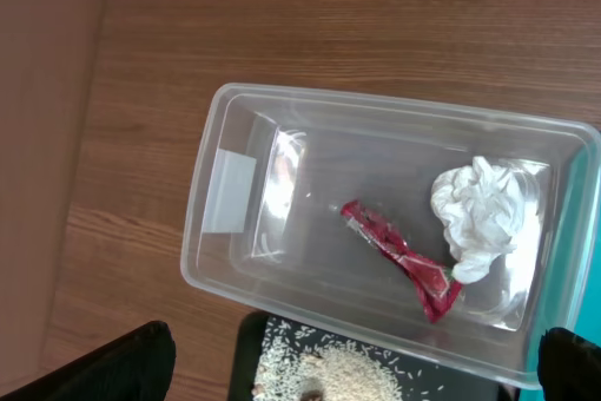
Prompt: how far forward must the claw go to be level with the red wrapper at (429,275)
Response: 0.217 metres

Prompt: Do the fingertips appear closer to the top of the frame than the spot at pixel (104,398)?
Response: yes

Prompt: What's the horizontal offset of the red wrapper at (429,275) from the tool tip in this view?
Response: right: 0.065 metres

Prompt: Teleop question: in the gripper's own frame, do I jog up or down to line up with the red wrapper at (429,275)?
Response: down

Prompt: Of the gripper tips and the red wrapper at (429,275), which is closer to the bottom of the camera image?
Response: the gripper tips

